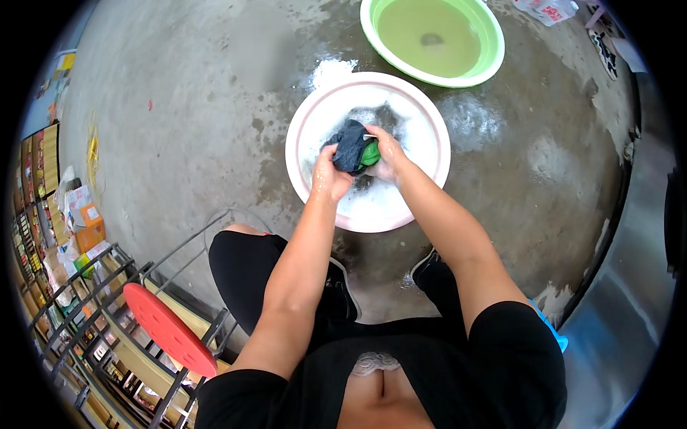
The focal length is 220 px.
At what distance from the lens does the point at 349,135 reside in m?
0.402

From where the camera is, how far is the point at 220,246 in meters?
0.379

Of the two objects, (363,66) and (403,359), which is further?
(363,66)

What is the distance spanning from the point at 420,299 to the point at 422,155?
1.760 feet

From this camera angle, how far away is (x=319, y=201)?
0.379 metres

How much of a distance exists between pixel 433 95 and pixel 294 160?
408mm

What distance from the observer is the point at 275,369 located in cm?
20.1

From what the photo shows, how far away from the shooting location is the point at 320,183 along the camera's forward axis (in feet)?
1.258

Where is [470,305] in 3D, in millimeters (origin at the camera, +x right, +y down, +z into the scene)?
(168, 113, 250)

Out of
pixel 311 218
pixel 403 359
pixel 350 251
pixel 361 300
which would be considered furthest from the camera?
pixel 361 300

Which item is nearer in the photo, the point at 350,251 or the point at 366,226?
the point at 366,226

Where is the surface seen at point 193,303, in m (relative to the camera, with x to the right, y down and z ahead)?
(-0.950, 0.499, 1.042)

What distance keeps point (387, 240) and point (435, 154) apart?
0.304 metres

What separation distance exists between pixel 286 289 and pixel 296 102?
0.478 m

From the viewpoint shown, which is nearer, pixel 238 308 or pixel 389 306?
pixel 238 308

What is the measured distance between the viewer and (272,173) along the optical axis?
2.001 feet

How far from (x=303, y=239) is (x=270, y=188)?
1.128ft

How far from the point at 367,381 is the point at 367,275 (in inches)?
19.98

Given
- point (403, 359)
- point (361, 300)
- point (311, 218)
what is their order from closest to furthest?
point (403, 359) < point (311, 218) < point (361, 300)

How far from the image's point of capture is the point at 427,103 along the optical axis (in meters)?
0.377

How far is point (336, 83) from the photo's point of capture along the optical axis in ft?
1.336

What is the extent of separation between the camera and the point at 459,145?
21.20 inches

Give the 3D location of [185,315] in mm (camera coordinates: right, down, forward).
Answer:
(-754, 437, 749)
